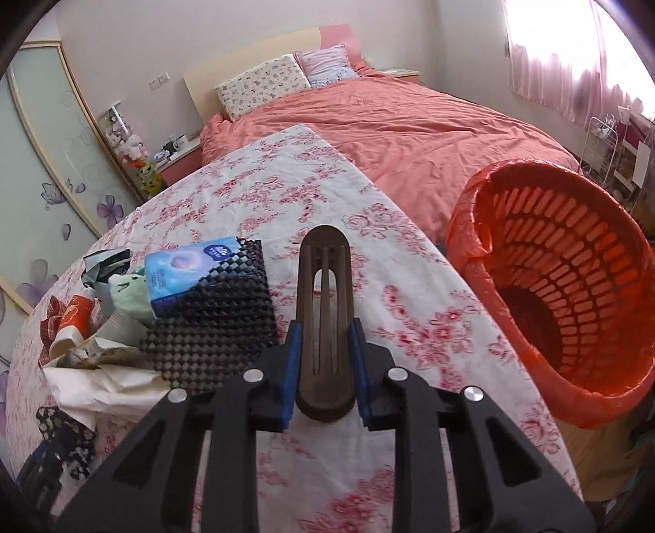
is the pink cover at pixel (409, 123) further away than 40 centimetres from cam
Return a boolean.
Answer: true
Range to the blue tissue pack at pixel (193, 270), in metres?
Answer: 0.140 metres
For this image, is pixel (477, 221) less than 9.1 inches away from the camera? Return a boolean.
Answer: true
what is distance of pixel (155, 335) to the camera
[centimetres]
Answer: 12.1 centimetres
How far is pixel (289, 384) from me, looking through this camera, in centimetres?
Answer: 7.7 centimetres
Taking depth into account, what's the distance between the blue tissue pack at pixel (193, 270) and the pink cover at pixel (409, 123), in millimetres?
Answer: 1037 millimetres
